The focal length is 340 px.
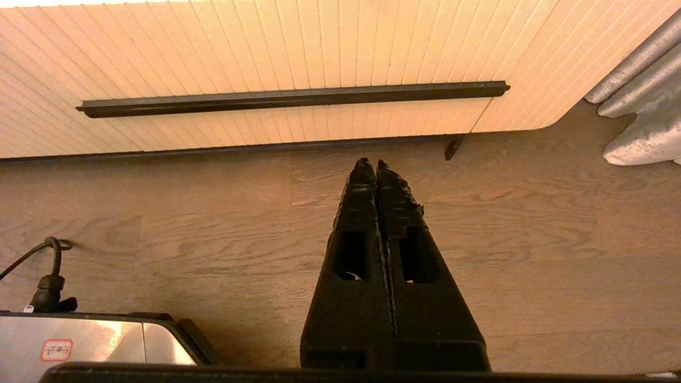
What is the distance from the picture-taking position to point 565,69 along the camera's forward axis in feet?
1.511

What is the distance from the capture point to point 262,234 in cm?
68.4

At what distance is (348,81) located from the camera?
1.510 feet

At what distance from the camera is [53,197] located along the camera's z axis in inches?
27.87

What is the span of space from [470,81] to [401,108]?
0.349ft

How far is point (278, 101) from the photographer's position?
480mm

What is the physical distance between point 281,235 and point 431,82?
0.397m

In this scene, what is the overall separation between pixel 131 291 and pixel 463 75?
2.239ft

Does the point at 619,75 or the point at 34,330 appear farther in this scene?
the point at 619,75

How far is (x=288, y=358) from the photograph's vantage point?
1.958ft

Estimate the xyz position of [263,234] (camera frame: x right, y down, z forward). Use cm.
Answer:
(-15.8, 8.2, 68.4)

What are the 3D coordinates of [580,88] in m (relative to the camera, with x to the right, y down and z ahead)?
(0.350, -0.155, 0.502)

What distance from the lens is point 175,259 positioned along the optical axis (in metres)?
0.668

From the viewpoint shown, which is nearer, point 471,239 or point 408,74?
point 408,74

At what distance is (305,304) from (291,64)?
419 millimetres

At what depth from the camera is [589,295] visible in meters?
0.616

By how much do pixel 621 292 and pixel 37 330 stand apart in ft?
2.920

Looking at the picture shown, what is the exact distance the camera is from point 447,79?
46.6cm

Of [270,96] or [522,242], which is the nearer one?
[270,96]

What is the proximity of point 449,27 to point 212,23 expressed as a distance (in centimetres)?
25.7

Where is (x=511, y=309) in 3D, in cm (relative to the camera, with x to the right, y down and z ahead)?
(30.1, 20.8, 61.2)
